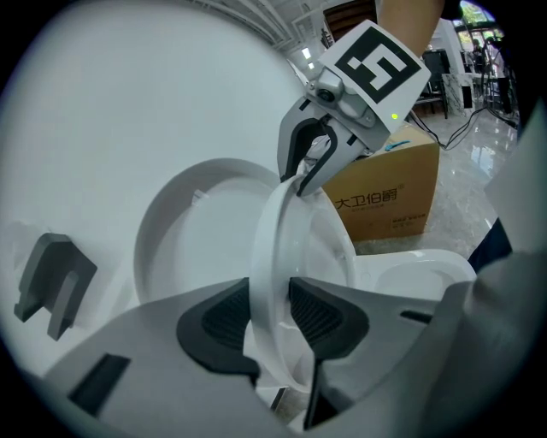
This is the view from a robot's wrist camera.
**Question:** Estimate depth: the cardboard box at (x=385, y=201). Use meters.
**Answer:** Approximately 0.565 m.

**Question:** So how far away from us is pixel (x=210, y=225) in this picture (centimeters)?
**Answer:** Roughly 16.2 cm.

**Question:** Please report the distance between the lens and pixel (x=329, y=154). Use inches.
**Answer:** Looks like 4.9 in.

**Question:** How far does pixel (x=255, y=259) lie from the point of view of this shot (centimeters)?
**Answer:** It's 9.1 cm away.

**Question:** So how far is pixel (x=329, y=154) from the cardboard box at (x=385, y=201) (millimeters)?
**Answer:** I get 708 mm.

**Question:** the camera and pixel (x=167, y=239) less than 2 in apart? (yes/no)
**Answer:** No

